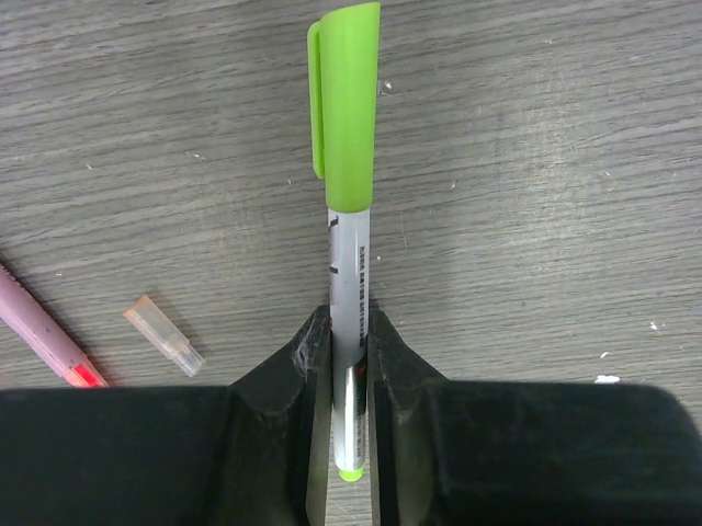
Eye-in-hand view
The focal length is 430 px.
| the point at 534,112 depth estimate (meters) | 0.122 |
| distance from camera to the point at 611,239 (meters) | 0.136 |
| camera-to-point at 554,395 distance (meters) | 0.035 |
